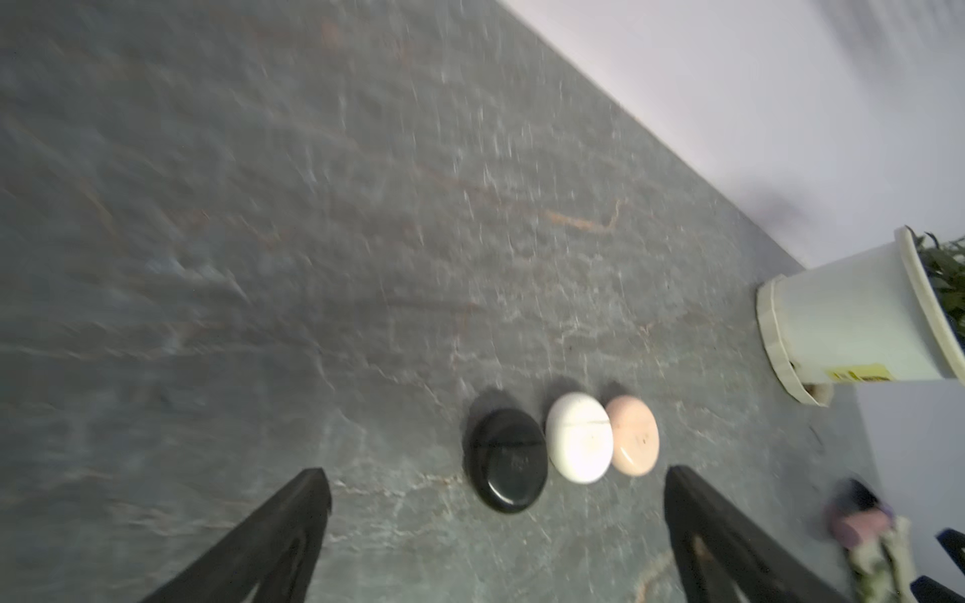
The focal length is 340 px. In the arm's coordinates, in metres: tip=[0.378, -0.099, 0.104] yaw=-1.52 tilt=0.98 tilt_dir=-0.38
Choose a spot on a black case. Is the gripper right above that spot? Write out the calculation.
Black case: pixel (506, 459)
Where the gripper would land: (392, 470)
Error right in the picture ~ 0.055 m
Error up in the picture ~ 0.004 m
Picture right, in the arm's axes = (cos(yaw), sin(yaw)) = (cos(-1.52), sin(-1.52)) = (0.051, -0.999)
Picture up, in the arm's axes = (-sin(yaw), cos(yaw)) = (0.999, 0.051)
Move = error right * picture right + error up * picture up = 0.055 * (0.051, -0.999) + 0.004 * (0.999, 0.051) = (0.007, -0.055) m
New position = tip + move = (0.378, -0.099) + (0.007, -0.055) = (0.385, -0.154) m
Length of the move = sqrt(0.007**2 + (-0.055)**2) = 0.055 m
Lined up (within 0.02 m)? 0.055 >= 0.02, so no
